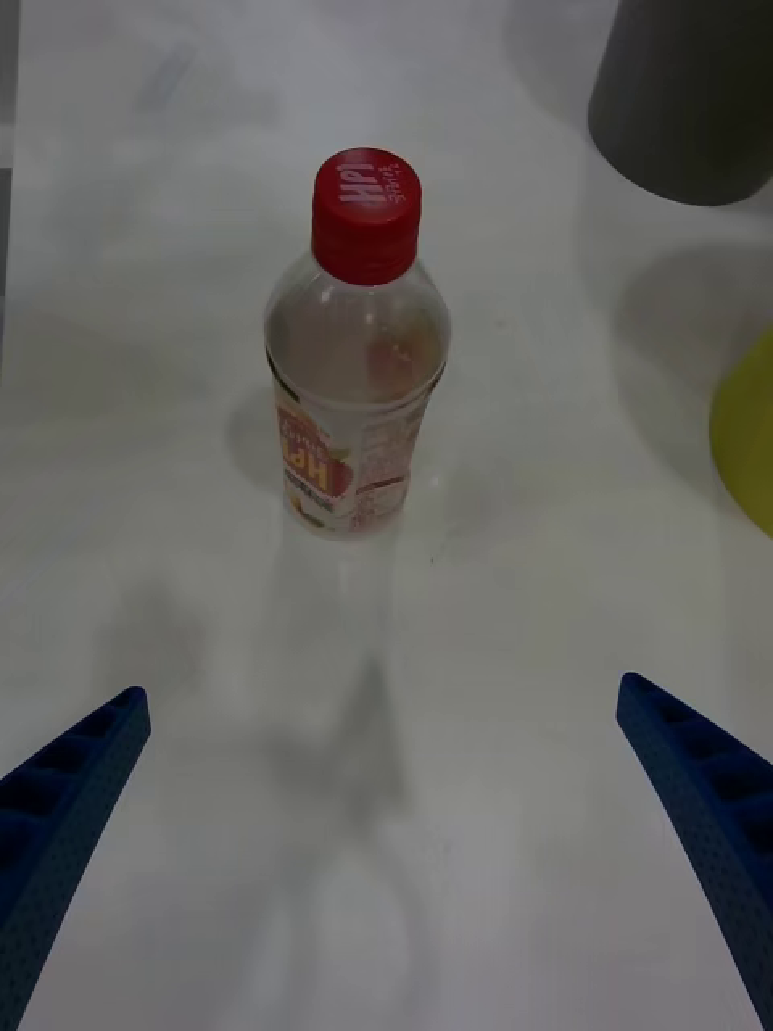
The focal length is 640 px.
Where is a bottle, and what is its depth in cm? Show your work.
Location: (355, 377)
Edges: (265, 354), (449, 330)
Span in pixels = sqrt((449 - 265)**2 + (354 - 330)**2) = 186 px
Actual span ~ 6.5 cm
Distance = focal length * actual span / span in pixels = 640 * 6.5 / 186 = 22.4 cm
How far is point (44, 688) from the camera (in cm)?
30.4
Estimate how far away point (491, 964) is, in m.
0.286
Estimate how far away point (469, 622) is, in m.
0.342
